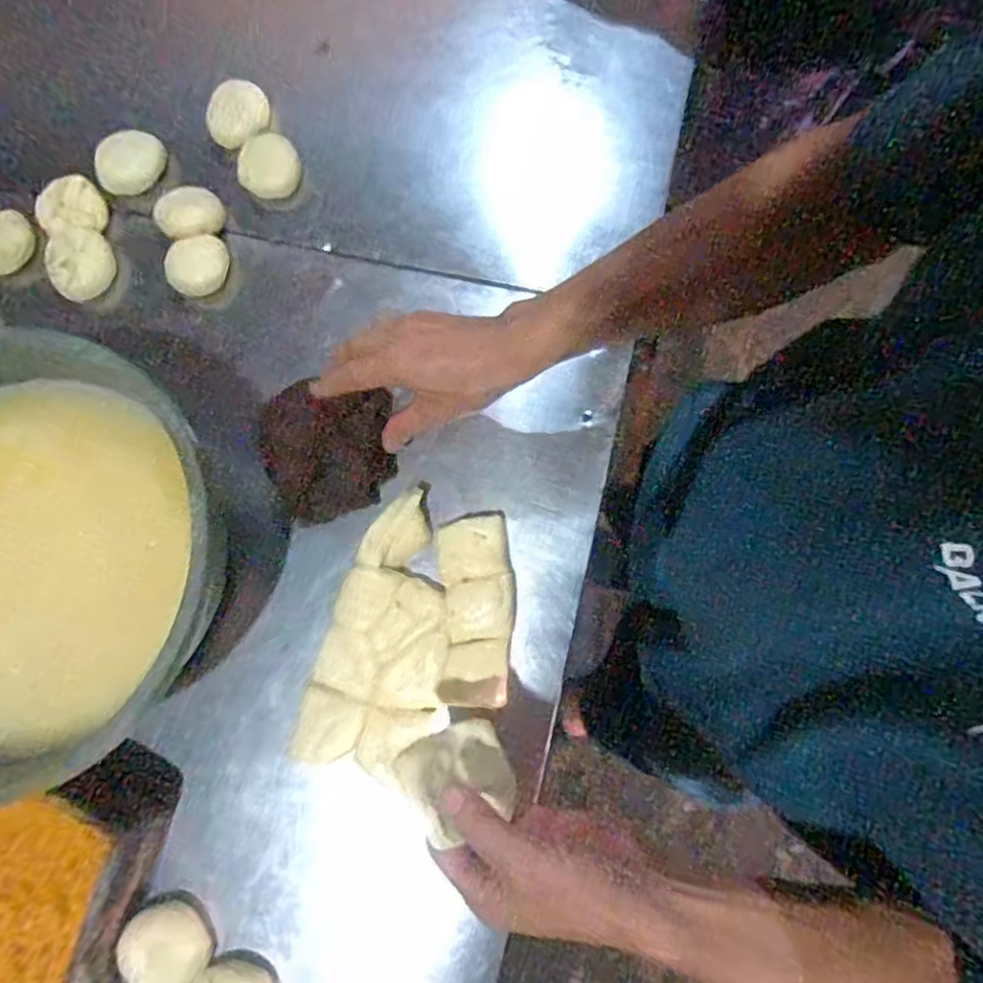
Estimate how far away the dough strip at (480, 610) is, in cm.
48.7
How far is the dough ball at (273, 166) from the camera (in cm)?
57.0
